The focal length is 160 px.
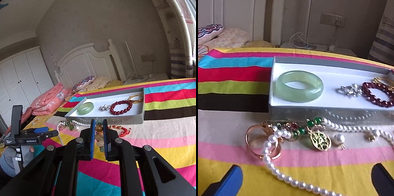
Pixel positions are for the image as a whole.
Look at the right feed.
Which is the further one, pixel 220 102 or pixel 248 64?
pixel 248 64

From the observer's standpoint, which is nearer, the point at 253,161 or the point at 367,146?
the point at 253,161

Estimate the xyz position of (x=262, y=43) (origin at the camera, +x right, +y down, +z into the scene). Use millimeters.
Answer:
(-223, -374, 1002)

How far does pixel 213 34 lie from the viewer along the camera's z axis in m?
0.801

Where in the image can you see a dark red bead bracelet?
(379, 94)

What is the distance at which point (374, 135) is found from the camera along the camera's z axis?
18.8 centimetres

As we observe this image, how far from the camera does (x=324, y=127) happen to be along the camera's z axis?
0.179 meters

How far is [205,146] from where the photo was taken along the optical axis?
0.161m

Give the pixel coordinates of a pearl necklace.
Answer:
[321, 189]

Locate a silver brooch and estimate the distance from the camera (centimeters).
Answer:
(348, 90), 26.8 centimeters

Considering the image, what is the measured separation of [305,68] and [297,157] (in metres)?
0.212

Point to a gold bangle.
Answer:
[384, 80]

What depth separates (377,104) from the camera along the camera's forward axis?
254mm

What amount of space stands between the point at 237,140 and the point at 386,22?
953mm

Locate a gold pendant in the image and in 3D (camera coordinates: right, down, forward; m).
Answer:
(321, 141), at (0.028, 0.049, 0.171)

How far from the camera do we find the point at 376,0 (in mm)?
879

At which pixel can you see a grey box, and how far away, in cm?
(333, 113), 19.1 cm

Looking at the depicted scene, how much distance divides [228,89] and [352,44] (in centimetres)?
106.1

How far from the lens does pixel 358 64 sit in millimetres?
339

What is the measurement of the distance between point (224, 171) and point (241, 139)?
4.6 centimetres

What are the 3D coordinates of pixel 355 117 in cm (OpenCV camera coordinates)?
(8.0, 2.5, 19.9)

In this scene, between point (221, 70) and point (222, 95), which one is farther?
point (221, 70)

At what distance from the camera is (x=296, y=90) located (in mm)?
231
